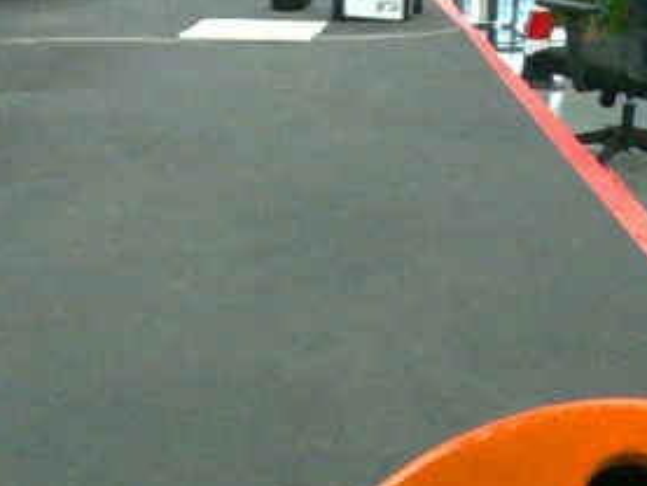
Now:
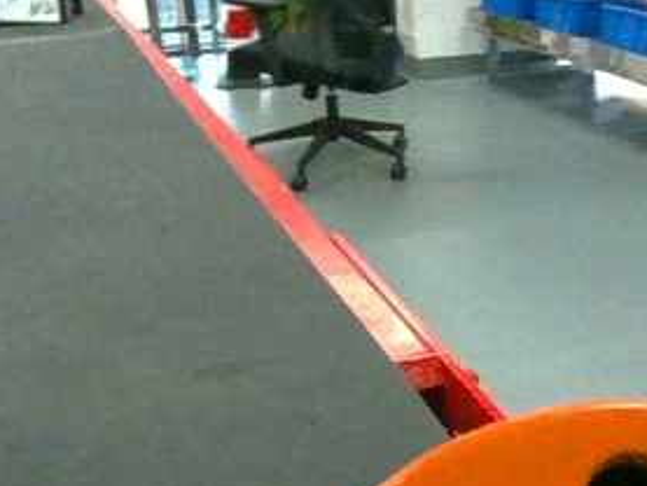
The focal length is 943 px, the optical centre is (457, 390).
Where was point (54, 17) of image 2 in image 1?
[397, 15]
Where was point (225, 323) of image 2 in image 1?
[603, 371]
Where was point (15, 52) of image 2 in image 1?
[363, 48]
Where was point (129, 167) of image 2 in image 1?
[483, 178]
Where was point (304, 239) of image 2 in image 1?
out of view
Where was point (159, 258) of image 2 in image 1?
[526, 285]
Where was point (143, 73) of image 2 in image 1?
[486, 78]
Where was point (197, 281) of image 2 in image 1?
[567, 317]
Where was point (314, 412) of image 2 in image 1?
out of view
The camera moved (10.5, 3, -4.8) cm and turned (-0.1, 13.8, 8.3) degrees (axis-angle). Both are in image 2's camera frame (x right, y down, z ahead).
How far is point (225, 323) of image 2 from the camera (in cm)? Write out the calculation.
Match in image 1: (603, 371)
Lens distortion: small
Corrected for the turn = (603, 371) rotated by (0.1, -13.8, -8.3) degrees = (371, 365)
Shift in x = 371 - 225 = 146 px
Pixels from centre = 371 - 457 = -86 px
Depth = (focal length · move right - pixels from centre · move ahead) / shift = (943 · 10.5 - (-86) · (-4.8)) / 146 = (9901.5 - 412.8) / 146 = 9488.7 / 146 = 65.0 cm
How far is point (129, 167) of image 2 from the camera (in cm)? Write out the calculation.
Match in image 1: (483, 178)
Lens distortion: small
Corrected for the turn = (483, 178) rotated by (0.1, -13.8, -8.3) degrees = (221, 186)
Shift in x = 221 - 129 = 92 px
Pixels from centre = 221 - 457 = -236 px
Depth = (focal length · move right - pixels from centre · move ahead) / shift = (943 · 10.5 - (-236) · (-4.8)) / 92 = (9901.5 - 1132.8) / 92 = 8768.7 / 92 = 95.3 cm
